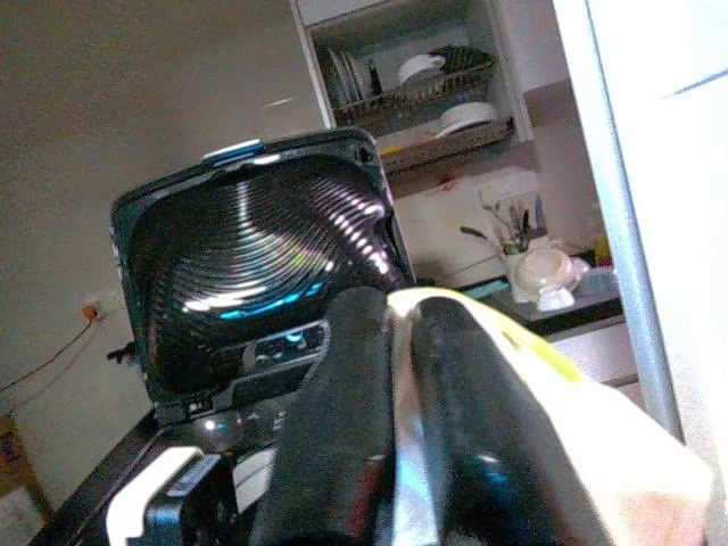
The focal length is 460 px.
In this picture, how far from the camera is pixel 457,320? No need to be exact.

0.08 m

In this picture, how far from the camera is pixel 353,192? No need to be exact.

0.75 m

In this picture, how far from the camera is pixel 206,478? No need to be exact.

0.19 m

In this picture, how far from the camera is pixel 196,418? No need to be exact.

0.76 m

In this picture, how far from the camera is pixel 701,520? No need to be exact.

0.08 m

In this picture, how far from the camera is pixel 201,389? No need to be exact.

0.76 m

